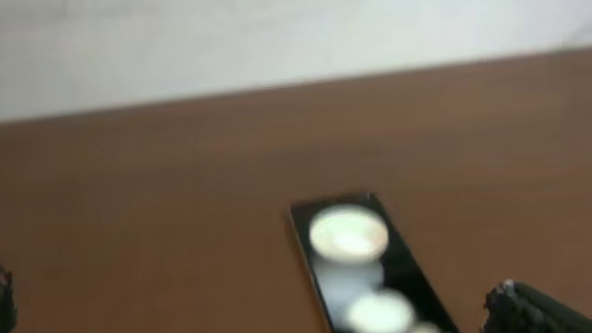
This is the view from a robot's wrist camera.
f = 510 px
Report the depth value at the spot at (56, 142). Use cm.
It's 54.7 cm away.
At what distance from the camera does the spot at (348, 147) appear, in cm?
49.8 cm.
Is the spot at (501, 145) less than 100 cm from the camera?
yes
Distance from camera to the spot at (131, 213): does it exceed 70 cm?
no
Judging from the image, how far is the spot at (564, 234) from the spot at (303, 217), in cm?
About 18.5 cm, straight-line.
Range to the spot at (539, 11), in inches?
It's roughly 24.9 in from the lens.
